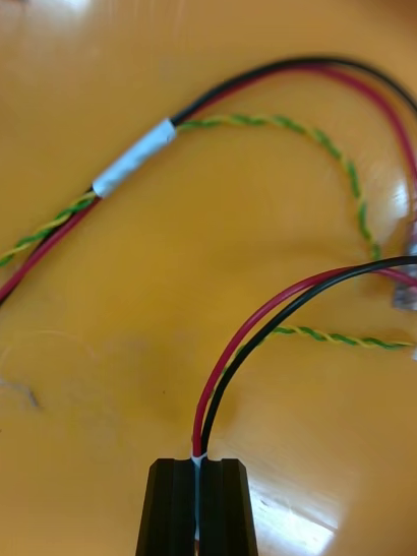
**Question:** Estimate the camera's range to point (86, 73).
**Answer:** 0.093 metres from the camera.

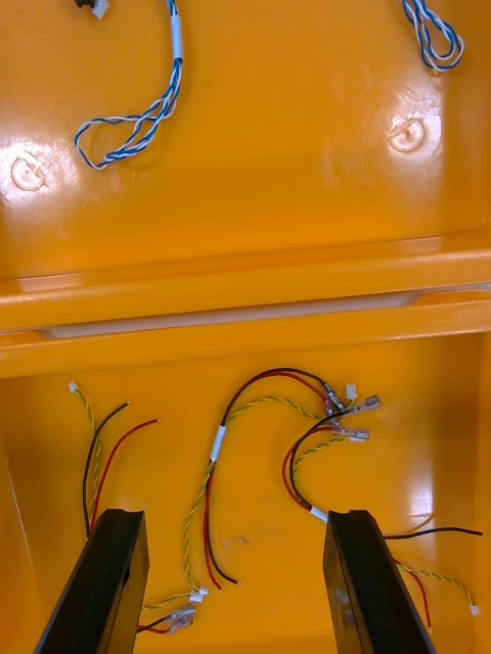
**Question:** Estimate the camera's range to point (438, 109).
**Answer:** 0.212 metres from the camera.

